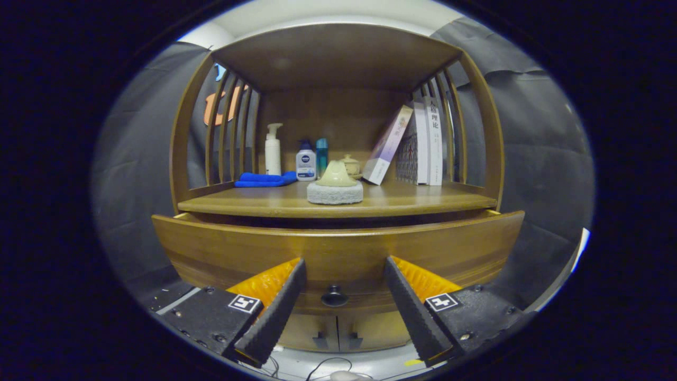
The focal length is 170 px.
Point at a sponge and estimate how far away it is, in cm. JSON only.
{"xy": [323, 194], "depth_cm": 20.7}
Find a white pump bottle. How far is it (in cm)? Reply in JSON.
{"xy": [273, 168], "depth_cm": 44.5}
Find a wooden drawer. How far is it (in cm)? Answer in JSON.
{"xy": [219, 253], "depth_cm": 13.4}
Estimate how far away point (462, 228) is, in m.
0.138
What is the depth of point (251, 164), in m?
0.485
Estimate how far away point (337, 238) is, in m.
0.135
